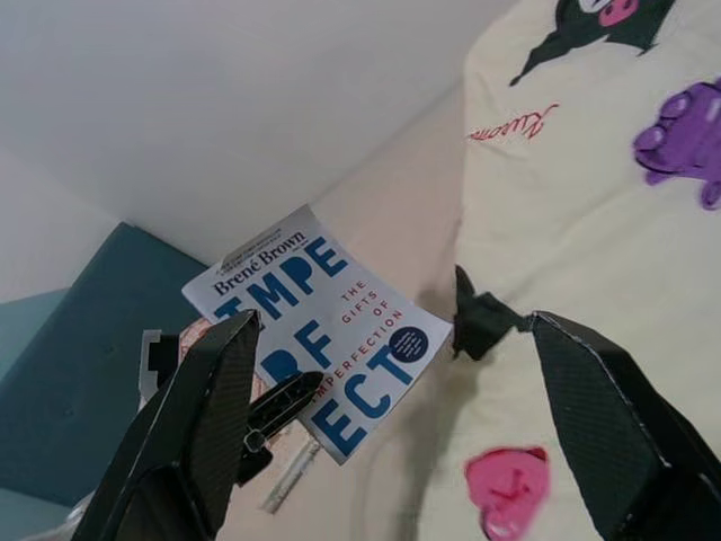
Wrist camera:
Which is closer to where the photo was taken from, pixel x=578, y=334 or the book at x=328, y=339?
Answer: Pixel x=578, y=334, I think.
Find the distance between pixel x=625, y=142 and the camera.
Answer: Roughly 40.7 cm.
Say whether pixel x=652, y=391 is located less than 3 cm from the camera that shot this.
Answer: No
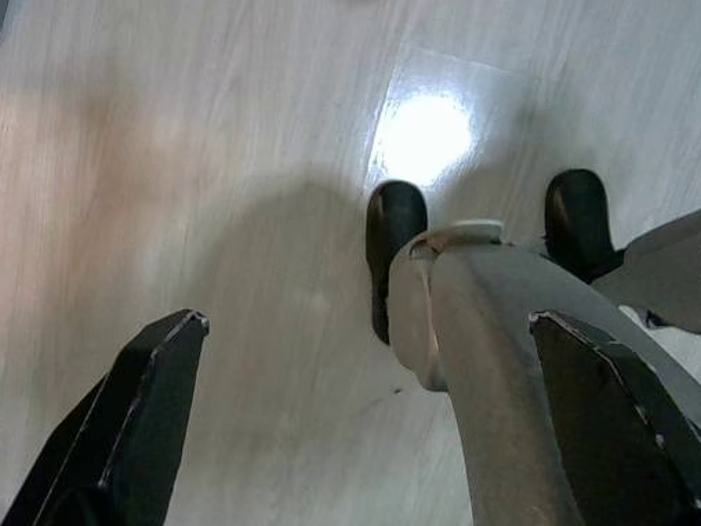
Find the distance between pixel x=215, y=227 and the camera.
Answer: Roughly 60.4 cm.
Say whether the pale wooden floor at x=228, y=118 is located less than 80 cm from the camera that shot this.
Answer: Yes
